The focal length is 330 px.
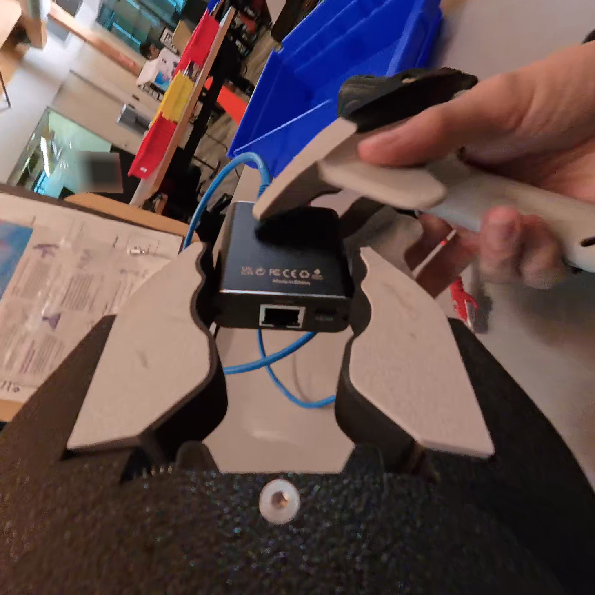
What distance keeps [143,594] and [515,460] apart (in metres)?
0.06

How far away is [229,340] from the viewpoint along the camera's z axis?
0.53 metres

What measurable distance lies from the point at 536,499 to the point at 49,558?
7.2 centimetres

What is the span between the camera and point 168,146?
5.526 feet

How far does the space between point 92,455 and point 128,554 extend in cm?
2.1

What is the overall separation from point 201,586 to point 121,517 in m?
0.01

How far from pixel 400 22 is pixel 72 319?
60.8cm

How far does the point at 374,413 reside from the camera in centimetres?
6.9

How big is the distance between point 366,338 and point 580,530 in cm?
4.7

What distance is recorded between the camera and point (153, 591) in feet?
0.14

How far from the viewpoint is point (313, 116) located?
1.144ft

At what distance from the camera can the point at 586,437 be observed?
0.18 m

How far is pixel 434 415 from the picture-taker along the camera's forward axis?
0.225ft

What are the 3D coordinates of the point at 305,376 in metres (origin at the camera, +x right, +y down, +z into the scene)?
(0.007, 0.083, 0.365)

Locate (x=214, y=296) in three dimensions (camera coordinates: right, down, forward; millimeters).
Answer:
(-29, -1, 112)

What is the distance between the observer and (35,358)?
447 mm

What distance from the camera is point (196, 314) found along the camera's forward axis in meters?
0.09

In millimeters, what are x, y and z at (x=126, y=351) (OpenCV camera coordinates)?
(-41, 12, 78)
